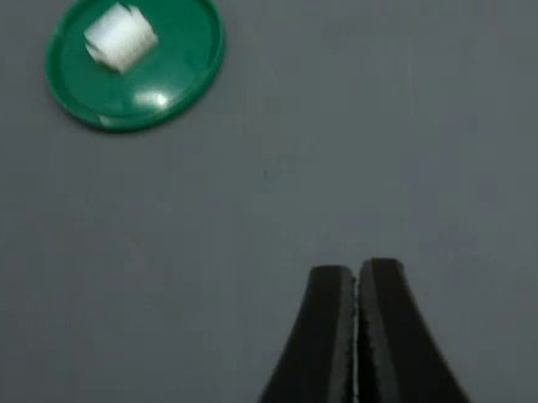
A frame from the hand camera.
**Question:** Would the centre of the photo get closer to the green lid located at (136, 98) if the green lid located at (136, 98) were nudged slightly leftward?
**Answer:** no

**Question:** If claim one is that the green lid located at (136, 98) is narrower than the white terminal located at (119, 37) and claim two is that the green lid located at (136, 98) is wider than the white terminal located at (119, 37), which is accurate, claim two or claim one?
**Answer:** claim two

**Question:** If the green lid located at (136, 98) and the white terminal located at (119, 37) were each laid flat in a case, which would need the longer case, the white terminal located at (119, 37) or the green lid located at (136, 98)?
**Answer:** the green lid

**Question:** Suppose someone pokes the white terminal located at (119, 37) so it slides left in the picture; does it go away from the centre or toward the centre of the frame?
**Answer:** away from the centre

